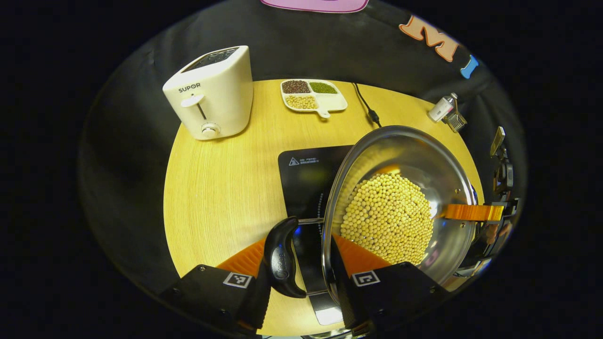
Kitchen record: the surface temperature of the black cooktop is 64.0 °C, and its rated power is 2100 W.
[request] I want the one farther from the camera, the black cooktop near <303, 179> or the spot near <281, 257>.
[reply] The black cooktop, it's more distant.
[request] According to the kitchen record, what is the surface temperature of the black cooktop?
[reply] 64.0 °C
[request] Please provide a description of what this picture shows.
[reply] A fisheye view shows orange and black grippers at a metal pot containing pale round beans, above a black cooktop on a wooden table that also holds a white toaster and a divided dish.
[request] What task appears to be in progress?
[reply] Handling a metal pot of beans
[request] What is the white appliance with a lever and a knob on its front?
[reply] It is a toaster.
